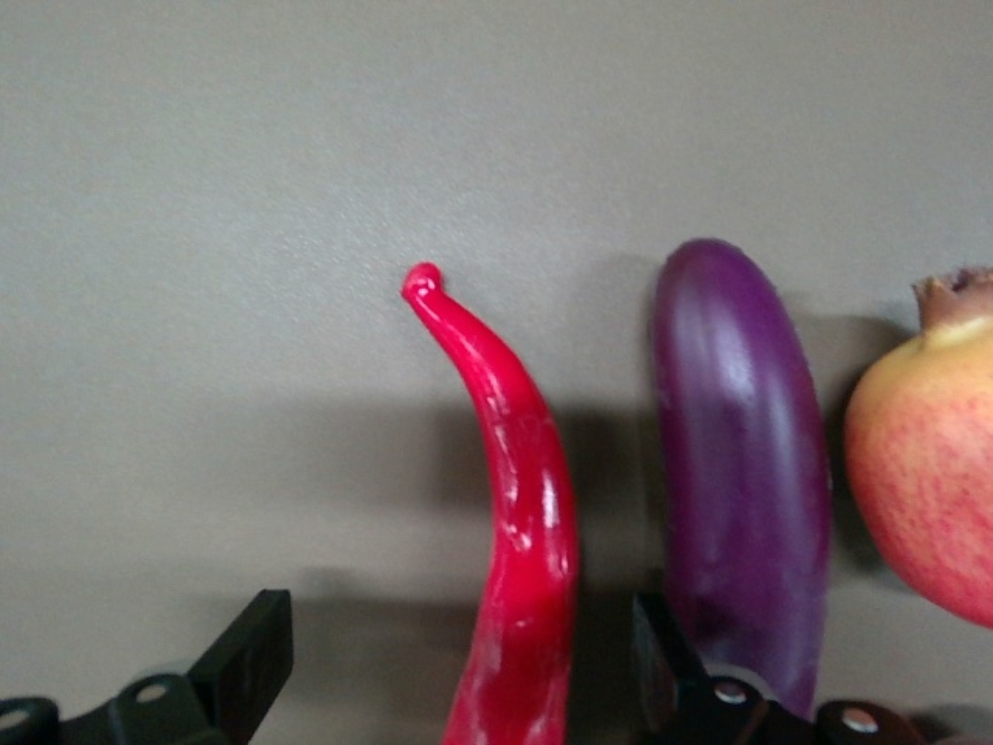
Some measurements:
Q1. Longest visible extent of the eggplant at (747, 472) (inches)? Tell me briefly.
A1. Probably 4.1 in.

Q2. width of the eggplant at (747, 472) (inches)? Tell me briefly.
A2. The eggplant at (747, 472): about 1.5 in.

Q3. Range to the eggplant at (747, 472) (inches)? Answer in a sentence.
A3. It's 5.5 in away.

